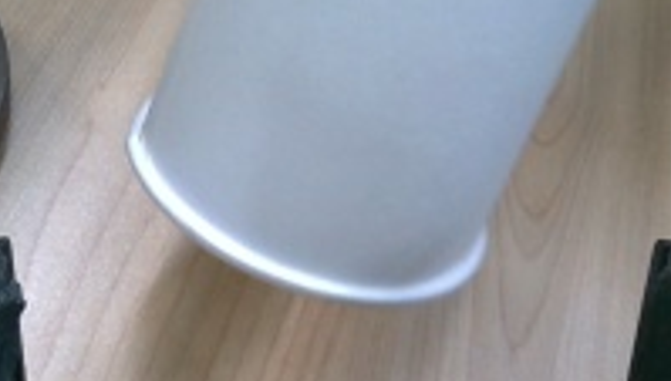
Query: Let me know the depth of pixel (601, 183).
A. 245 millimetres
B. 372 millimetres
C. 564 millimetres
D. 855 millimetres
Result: A
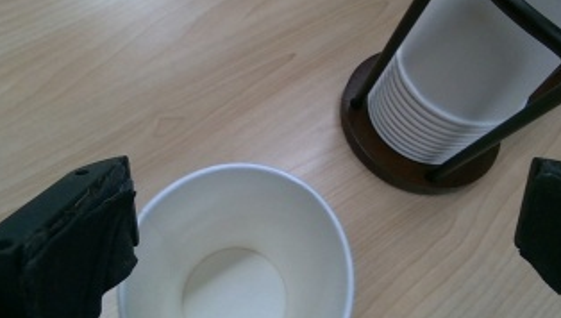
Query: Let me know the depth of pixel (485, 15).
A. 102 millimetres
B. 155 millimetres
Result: B
